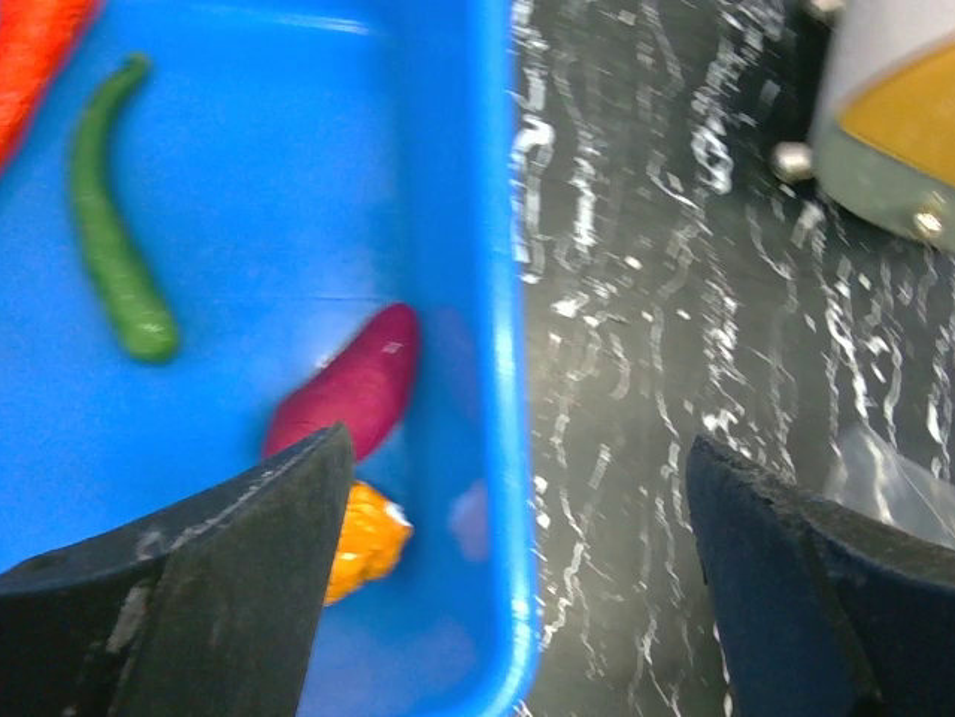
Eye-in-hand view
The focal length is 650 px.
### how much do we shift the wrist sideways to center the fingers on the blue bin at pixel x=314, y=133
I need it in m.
left 0.118

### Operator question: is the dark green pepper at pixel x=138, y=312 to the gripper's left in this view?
Yes

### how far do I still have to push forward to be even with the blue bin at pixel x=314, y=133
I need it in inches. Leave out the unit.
9.8

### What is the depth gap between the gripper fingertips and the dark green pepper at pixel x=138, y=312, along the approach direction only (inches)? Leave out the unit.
5.2

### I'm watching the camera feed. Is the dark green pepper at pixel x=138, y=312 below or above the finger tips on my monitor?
Above

